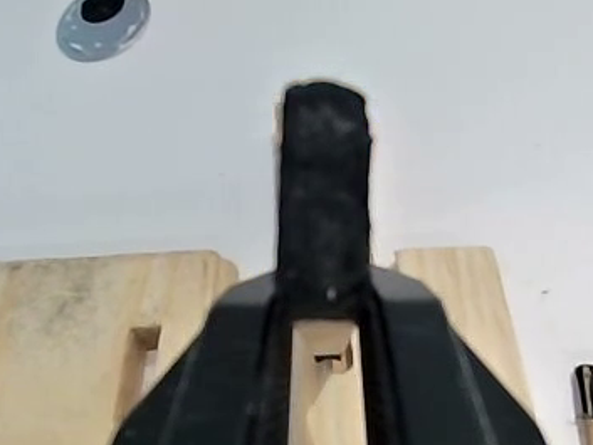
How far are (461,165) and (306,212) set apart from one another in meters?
0.162

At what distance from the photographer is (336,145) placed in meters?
0.087

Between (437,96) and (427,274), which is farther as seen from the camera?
(437,96)

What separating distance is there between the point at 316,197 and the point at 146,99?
0.223 m

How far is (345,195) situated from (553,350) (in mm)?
142

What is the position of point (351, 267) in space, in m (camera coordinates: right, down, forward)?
(0.009, 0.007, 0.082)

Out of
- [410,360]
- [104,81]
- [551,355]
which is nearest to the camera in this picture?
[410,360]

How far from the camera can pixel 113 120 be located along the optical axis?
0.280 m

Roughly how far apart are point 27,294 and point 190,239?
0.231ft

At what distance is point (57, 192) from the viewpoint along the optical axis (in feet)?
0.868

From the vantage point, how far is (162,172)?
0.258 metres

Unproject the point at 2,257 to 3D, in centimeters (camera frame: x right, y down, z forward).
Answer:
(-14.4, 1.8, 25.3)

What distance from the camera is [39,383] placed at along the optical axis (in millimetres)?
193

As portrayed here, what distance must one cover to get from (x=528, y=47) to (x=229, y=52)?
0.151 meters

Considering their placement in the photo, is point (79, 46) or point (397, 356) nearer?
point (397, 356)

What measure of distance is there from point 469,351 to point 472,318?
0.114m

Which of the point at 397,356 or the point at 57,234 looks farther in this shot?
the point at 57,234

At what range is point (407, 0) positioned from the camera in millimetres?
277

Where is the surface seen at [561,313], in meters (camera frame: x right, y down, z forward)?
(0.101, 0.035, 0.190)

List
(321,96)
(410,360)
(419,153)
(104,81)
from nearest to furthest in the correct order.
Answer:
(410,360)
(321,96)
(419,153)
(104,81)

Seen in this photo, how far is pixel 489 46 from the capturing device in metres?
0.254

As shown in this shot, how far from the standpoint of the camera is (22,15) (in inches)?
13.17

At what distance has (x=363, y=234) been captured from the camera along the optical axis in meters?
0.084
